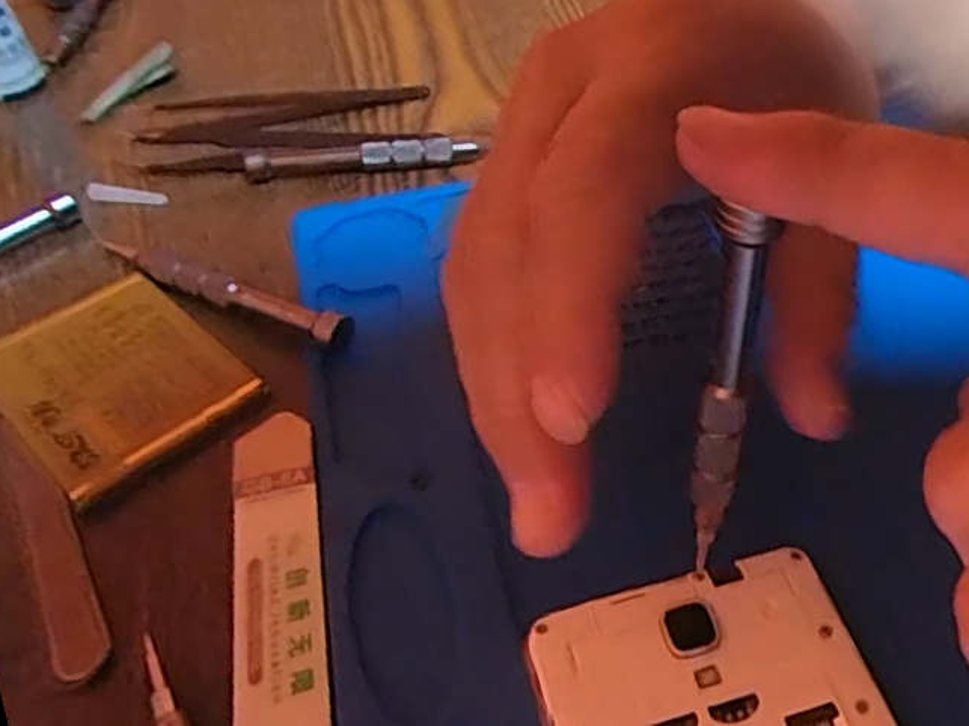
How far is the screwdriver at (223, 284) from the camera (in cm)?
27.5
